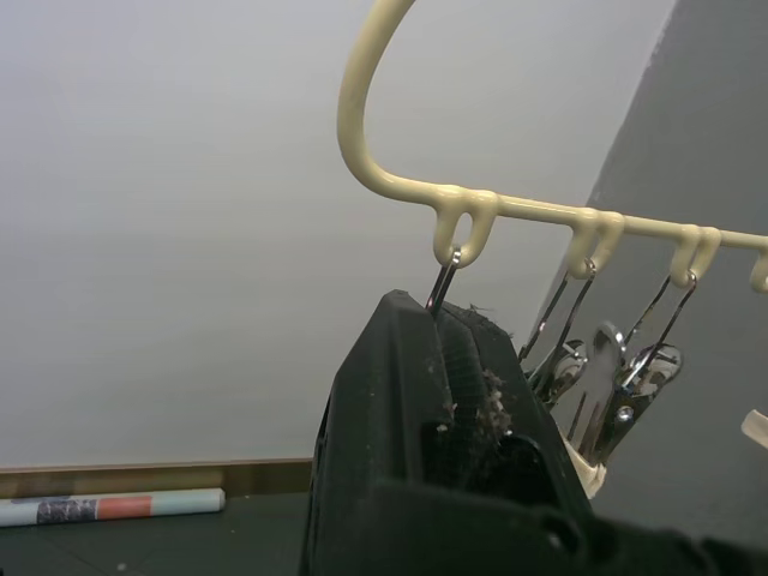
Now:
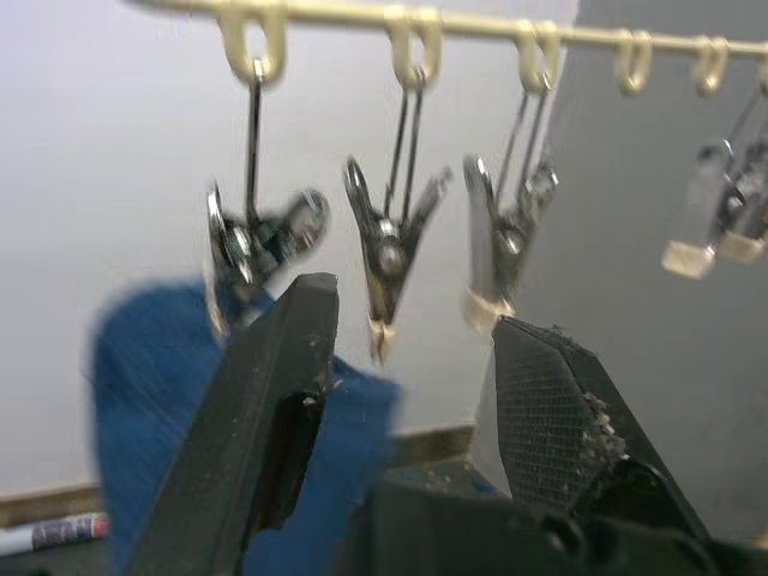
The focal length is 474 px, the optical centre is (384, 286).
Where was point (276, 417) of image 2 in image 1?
on the gripper
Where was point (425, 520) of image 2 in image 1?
on the gripper
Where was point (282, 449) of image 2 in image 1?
on the gripper
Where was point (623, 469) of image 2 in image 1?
on the gripper
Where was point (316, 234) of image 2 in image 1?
moved
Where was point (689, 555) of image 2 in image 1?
on the gripper
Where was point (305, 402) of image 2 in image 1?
on the gripper
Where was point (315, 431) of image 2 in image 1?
on the gripper
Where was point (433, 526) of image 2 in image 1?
on the gripper
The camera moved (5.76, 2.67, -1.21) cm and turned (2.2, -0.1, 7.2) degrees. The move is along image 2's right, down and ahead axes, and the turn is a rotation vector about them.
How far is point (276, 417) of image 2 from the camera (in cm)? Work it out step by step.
In image 1: it moves with the camera, so can't triangulate
Depth ≈ 6.3 cm
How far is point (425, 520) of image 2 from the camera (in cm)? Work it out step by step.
In image 1: it moves with the camera, so can't triangulate
Depth ≈ 4.2 cm
